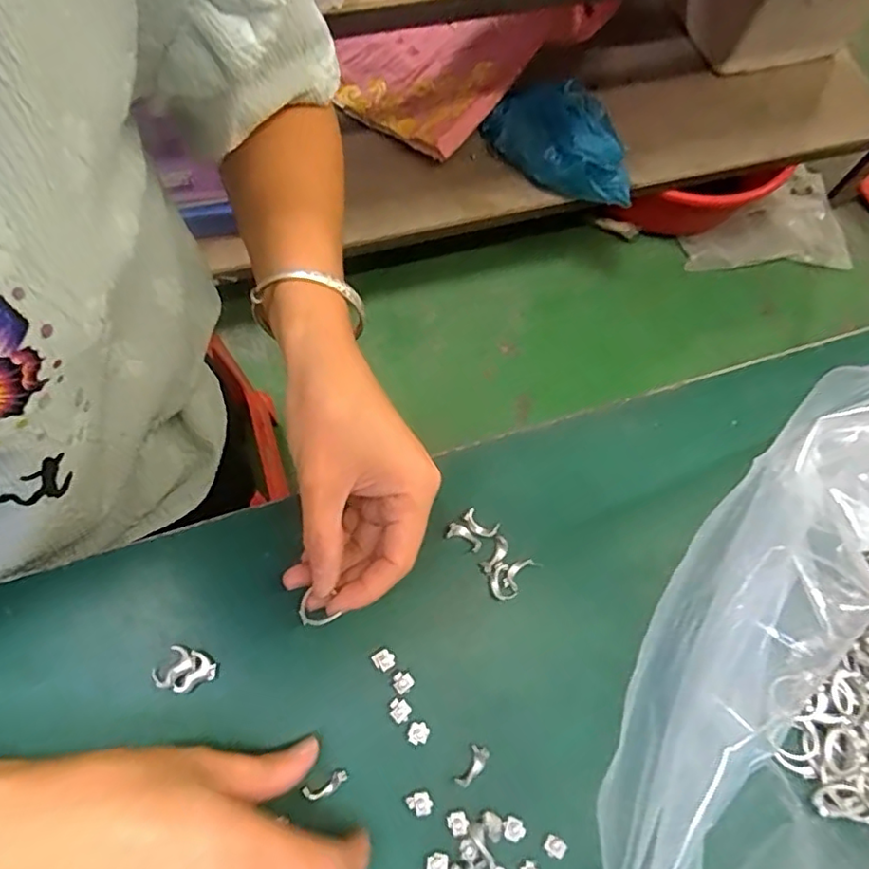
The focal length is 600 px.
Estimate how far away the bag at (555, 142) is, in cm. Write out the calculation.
Edges: (504, 97), (629, 205)
Actual size: about 28.0 cm
Size in pixels = sqrt((629 - 504)^2 + (205 - 97)^2) = 165 px
Distance = focal length * actual size / size in pixels = 600 * 28.0 / 165 = 101.8 cm
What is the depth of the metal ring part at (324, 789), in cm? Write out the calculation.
Edges: (303, 796), (347, 774)
Actual size: about 2.3 cm
Size in pixels = sqrt((347 - 303)^2 + (796 - 774)^2) = 49 px
Distance = focal length * actual size / size in pixels = 600 * 2.3 / 49 = 28.2 cm
